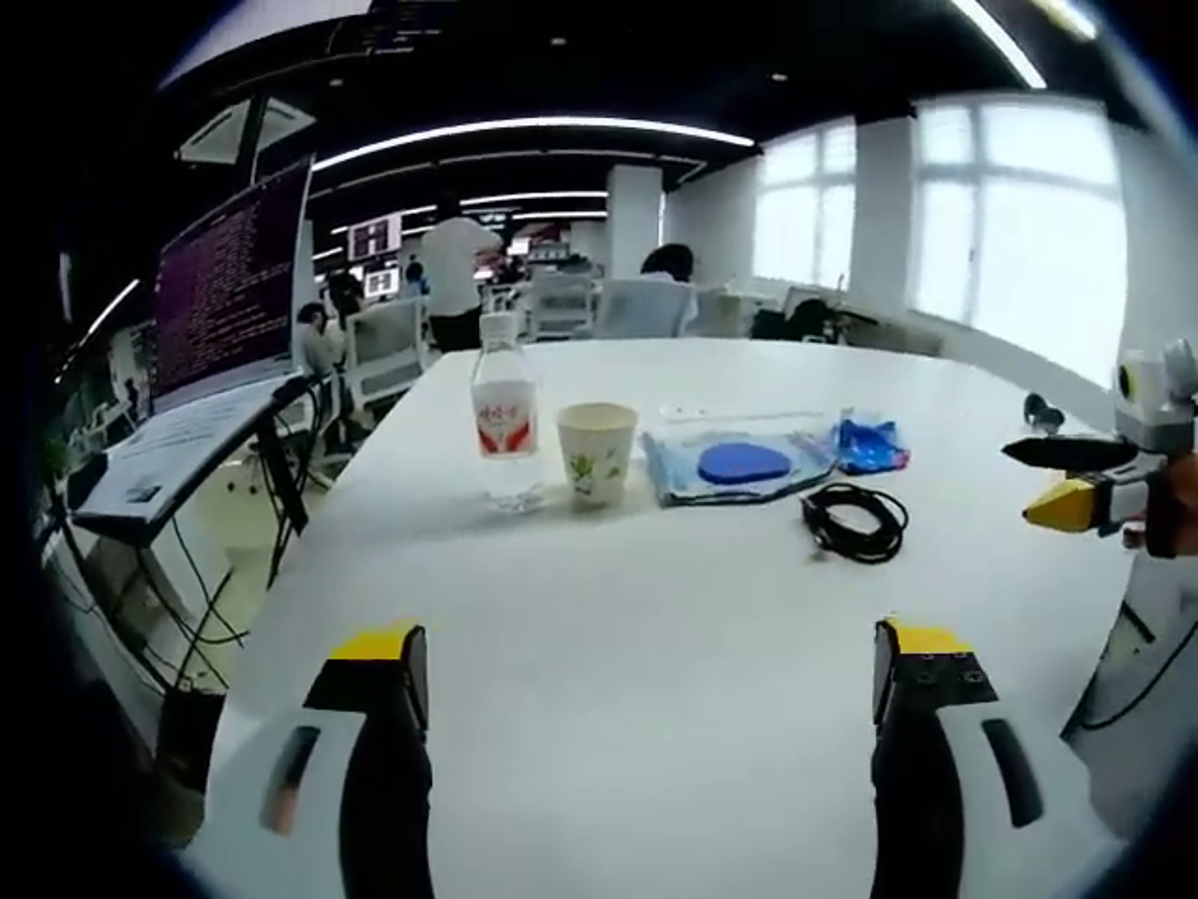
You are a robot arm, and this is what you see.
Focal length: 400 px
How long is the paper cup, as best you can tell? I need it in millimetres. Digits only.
99
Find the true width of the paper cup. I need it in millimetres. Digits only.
59
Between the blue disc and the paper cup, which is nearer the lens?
paper cup
